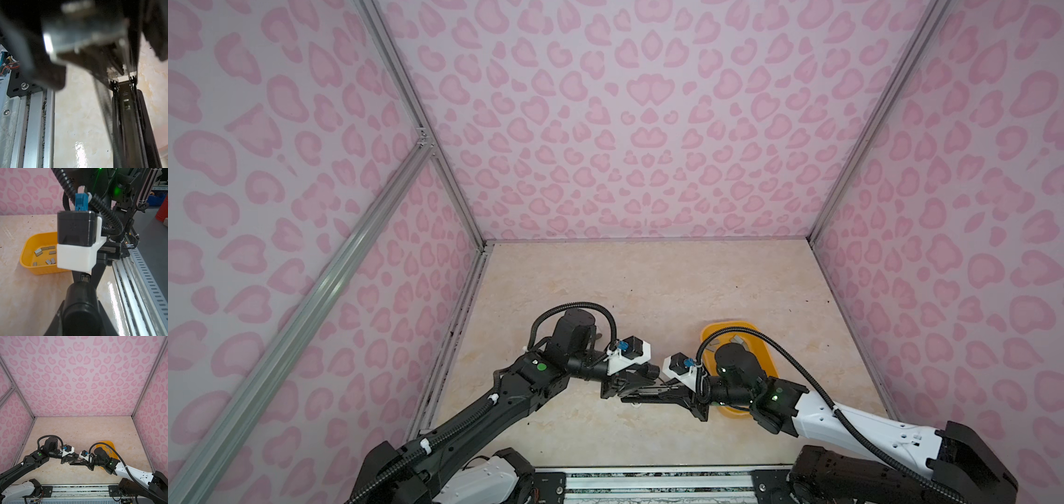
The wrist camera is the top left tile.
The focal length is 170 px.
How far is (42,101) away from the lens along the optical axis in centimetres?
33.8

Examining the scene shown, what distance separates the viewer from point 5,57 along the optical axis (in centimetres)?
43.5

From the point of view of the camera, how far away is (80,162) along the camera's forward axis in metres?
0.245

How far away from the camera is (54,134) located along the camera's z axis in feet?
0.940

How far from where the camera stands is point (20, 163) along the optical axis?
28.4 cm

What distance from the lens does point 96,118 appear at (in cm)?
27.5

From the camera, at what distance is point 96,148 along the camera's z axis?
24.6cm

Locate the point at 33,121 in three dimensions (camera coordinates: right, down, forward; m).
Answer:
(-0.077, 0.060, 0.317)

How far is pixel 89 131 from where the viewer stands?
267 millimetres

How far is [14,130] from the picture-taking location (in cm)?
31.6
